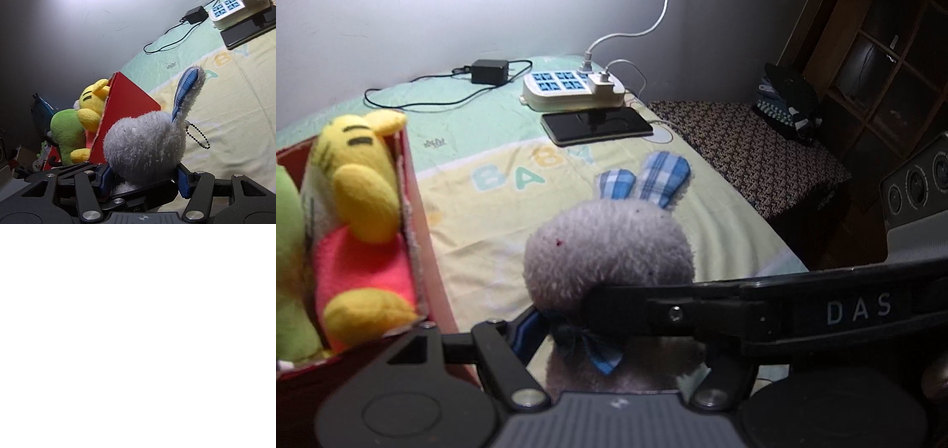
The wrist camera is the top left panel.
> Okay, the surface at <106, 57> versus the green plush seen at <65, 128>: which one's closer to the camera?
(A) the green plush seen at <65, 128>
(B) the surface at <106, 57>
A
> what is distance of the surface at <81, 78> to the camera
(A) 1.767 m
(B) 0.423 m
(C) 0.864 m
C
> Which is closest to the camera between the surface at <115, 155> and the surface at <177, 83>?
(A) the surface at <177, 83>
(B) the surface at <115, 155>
B
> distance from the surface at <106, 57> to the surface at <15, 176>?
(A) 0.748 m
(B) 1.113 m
B
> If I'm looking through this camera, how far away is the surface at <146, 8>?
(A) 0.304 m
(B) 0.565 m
B
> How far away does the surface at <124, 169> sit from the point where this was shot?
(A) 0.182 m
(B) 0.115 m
B
